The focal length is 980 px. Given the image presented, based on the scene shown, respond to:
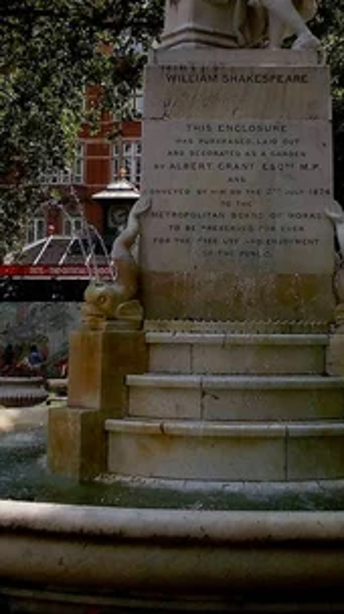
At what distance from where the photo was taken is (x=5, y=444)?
8.37m

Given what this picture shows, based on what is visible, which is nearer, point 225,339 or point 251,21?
point 225,339

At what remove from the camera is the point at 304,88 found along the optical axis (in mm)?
7479

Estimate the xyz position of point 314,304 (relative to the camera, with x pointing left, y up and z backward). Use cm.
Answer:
(-106, 2, -726)

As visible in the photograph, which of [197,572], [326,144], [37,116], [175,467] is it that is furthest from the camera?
[37,116]

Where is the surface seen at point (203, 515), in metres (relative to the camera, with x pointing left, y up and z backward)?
(-0.13, -0.86, -4.22)

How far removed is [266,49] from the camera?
7762 millimetres

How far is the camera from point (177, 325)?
7.19 metres

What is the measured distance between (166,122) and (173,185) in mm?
510

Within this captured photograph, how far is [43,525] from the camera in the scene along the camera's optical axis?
4337 millimetres

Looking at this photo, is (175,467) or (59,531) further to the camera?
(175,467)

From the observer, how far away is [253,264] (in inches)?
289

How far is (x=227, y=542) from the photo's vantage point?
4.18m

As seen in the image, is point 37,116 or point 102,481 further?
point 37,116

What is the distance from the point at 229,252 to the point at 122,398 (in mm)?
1414

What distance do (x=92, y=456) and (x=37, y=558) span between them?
207cm

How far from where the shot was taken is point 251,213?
7.39m

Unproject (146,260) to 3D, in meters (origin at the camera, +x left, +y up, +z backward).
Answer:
(0.19, 0.35, -7.43)

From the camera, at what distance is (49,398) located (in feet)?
52.3

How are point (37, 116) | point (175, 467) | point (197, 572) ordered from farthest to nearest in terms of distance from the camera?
point (37, 116), point (175, 467), point (197, 572)

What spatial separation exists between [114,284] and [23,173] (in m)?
22.4

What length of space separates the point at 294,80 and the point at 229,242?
1388 millimetres

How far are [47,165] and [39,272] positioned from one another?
3.27 metres
